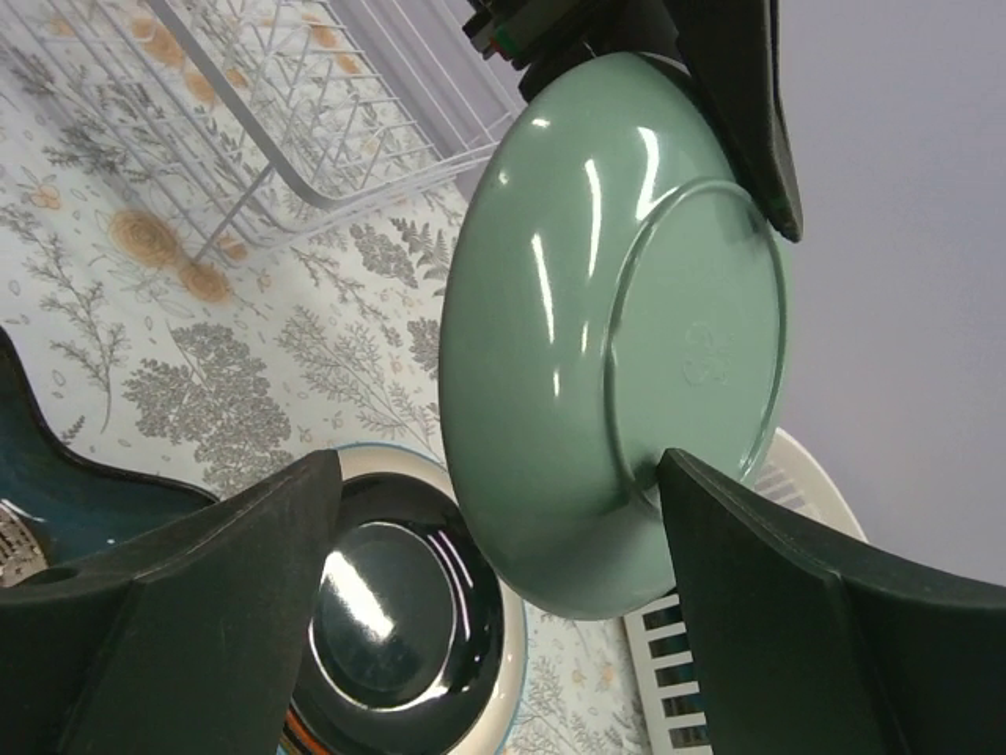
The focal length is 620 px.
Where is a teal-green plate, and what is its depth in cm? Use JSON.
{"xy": [613, 334], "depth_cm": 13.5}
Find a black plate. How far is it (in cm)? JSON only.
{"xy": [400, 667], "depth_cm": 32.7}
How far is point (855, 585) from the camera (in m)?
0.068
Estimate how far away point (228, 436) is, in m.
0.357
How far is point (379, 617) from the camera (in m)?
0.331
